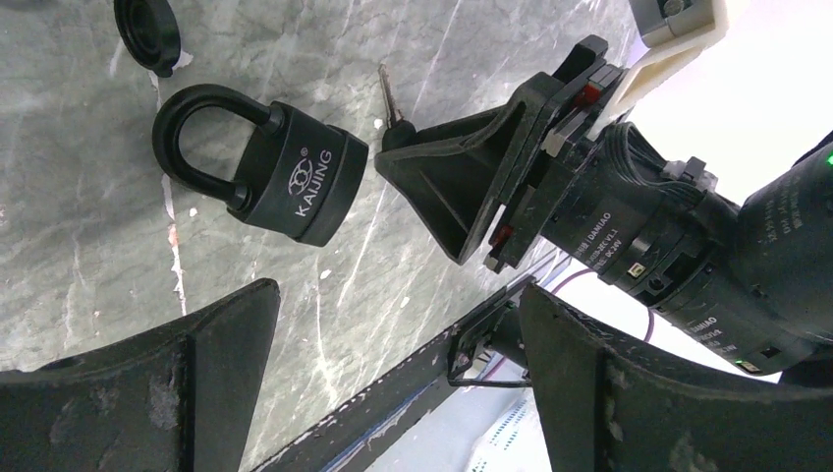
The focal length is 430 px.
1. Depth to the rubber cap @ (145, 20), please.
about 12 cm
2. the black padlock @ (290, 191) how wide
about 5 cm
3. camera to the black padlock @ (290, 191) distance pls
about 18 cm
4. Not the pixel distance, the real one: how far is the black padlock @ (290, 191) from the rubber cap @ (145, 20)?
about 8 cm
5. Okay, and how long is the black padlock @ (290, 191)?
about 9 cm
